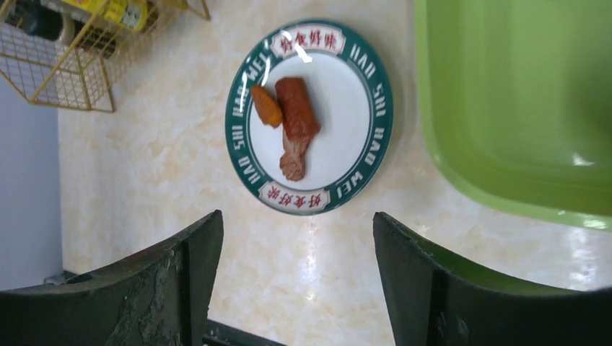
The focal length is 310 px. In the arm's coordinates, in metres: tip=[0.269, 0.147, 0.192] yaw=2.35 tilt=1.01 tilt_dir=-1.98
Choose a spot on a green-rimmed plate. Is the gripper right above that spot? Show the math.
Green-rimmed plate: at (315, 50)
Going straight down, the gripper lands at: (392, 202)
Offset right in the image: about -0.075 m
Offset up in the image: about 0.157 m
Image right, in the arm's axes = (cos(yaw), sin(yaw)) = (cos(2.35), sin(2.35)) = (-0.703, 0.711)
Image up, in the arm's axes = (-sin(yaw), cos(yaw)) = (-0.711, -0.703)
Move = offset right * image right + offset up * image up = -0.075 * (-0.703, 0.711) + 0.157 * (-0.711, -0.703) = (-0.059, -0.164) m
Goal = tip + move = (0.269, 0.147) + (-0.059, -0.164) = (0.210, -0.017) m
Length of the move = sqrt((-0.059)^2 + (-0.164)^2) = 0.174 m
Lined up (within 0.02 m)? 0.174 >= 0.02, so no
